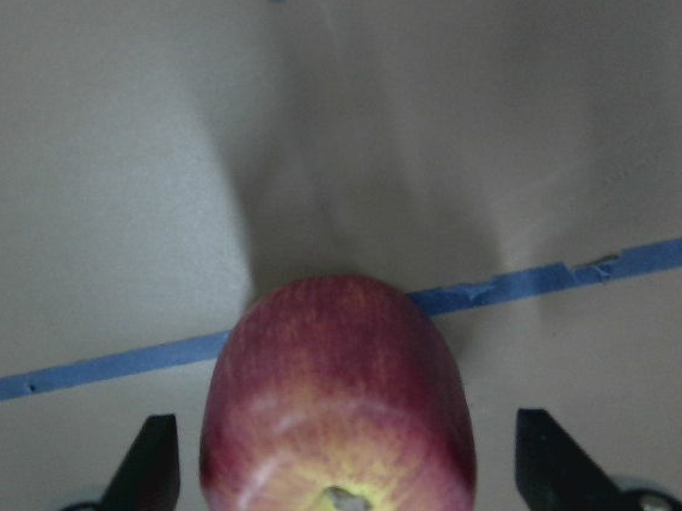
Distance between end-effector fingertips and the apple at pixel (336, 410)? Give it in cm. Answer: I'd put it at 4.4 cm.
